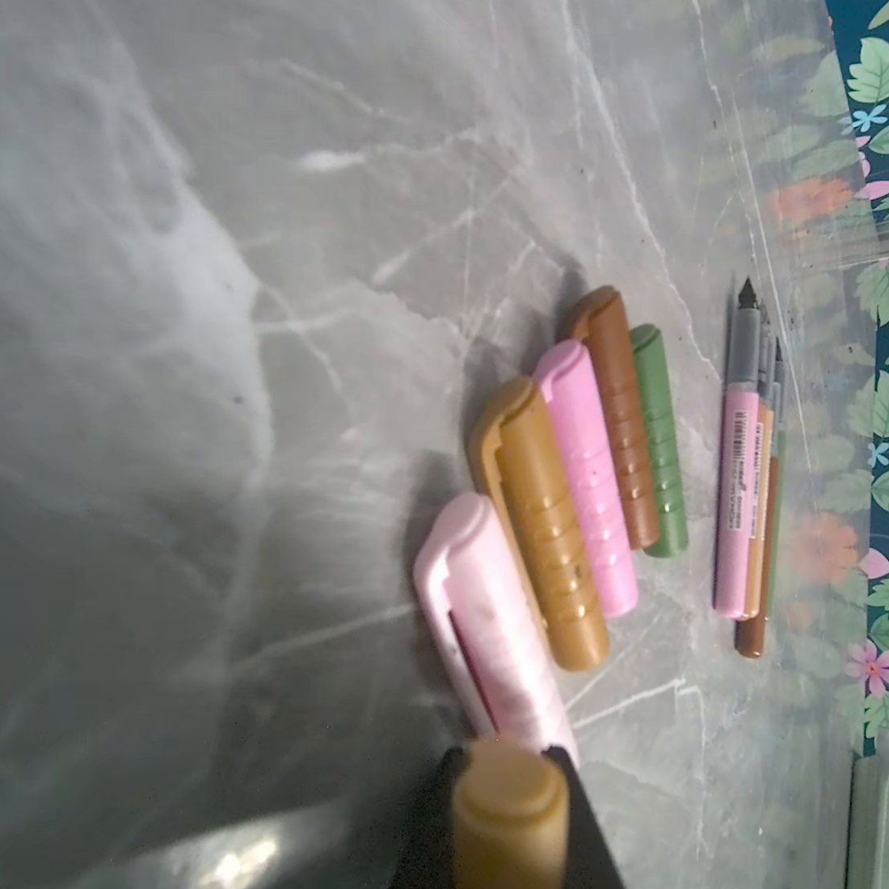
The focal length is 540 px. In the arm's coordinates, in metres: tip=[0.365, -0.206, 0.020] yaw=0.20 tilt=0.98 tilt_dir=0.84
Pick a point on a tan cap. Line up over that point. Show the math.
Tan cap: pixel (509, 827)
Spot straight below the gripper: (461, 766)
Gap right in the image ≈ -0.024 m (as if seen from straight overhead; perspective puts the point's pixel right of the landing spot)
Gap up in the image ≈ 0.010 m (as if seen from straight overhead; perspective puts the point's pixel below the landing spot)
Image right, in the arm's axes = (cos(yaw), sin(yaw)) = (cos(0.20), sin(0.20)) = (0.980, 0.199)
Image up, in the arm's axes = (-sin(yaw), cos(yaw)) = (-0.199, 0.980)
Move = gap right * image right + gap up * image up = -0.024 * (0.980, 0.199) + 0.010 * (-0.199, 0.980) = (-0.026, 0.005) m
Target = tip + move = (0.365, -0.206) + (-0.026, 0.005) = (0.339, -0.201) m
Length of the move = sqrt((-0.026)^2 + 0.005^2) = 0.026 m
Lined up to begin with (within 0.02 m)? 0.026 >= 0.02, so no
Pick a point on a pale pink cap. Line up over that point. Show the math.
Pale pink cap: pixel (478, 600)
Spot straight below the gripper: (461, 766)
Gap right in the image ≈ -0.008 m (as if seen from straight overhead; perspective puts the point's pixel right of the landing spot)
Gap up in the image ≈ 0.030 m
Image right, in the arm's axes = (cos(yaw), sin(yaw)) = (cos(0.20), sin(0.20)) = (0.980, 0.199)
Image up, in the arm's axes = (-sin(yaw), cos(yaw)) = (-0.199, 0.980)
Move = gap right * image right + gap up * image up = -0.008 * (0.980, 0.199) + 0.030 * (-0.199, 0.980) = (-0.014, 0.028) m
Target = tip + move = (0.365, -0.206) + (-0.014, 0.028) = (0.351, -0.178) m
Length of the move = sqrt((-0.014)^2 + 0.028^2) = 0.031 m
Lined up to begin with (within 0.02 m)? 0.031 >= 0.02, so no
